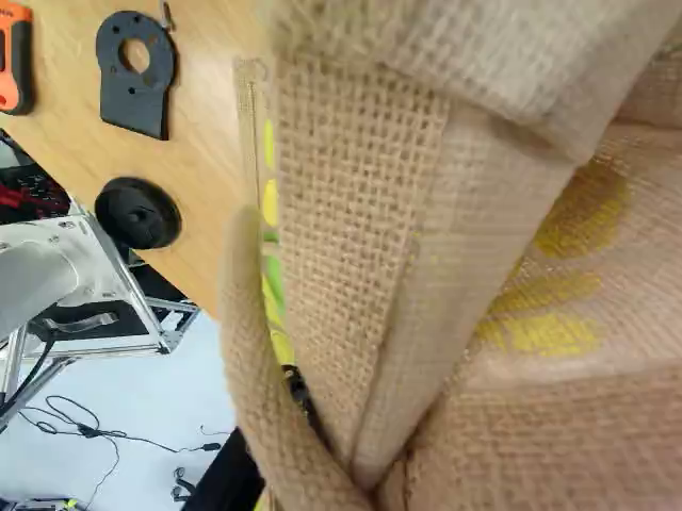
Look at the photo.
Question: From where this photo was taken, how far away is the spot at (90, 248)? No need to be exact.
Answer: approximately 47 centimeters

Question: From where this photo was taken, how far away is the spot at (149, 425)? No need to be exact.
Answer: approximately 165 centimeters

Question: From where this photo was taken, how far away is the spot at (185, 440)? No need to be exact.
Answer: approximately 174 centimeters

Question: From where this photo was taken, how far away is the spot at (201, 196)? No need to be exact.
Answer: approximately 31 centimeters

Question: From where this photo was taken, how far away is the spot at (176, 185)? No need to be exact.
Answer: approximately 31 centimeters

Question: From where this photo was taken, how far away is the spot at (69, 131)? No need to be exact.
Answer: approximately 27 centimeters

